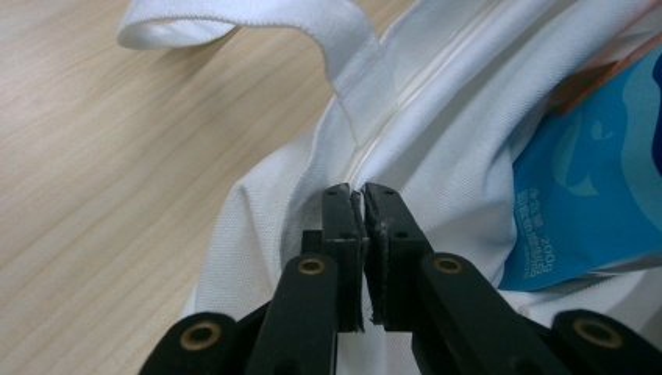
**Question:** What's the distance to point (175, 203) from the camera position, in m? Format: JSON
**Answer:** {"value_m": 0.156}

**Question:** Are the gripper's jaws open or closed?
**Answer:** The gripper's jaws are closed or very nearly closed.

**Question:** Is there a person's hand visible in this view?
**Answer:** No, there isn't.

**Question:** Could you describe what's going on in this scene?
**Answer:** A black two-fingered gripper is positioned at the edge of a white fabric bag lying on a light wood-grain surface. A looped strap extends from the bag toward the upper left. On the right, a blue package with white printing sits against the white fabric.

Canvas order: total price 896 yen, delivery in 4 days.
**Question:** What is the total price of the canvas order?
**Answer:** The total price is 896 yen.

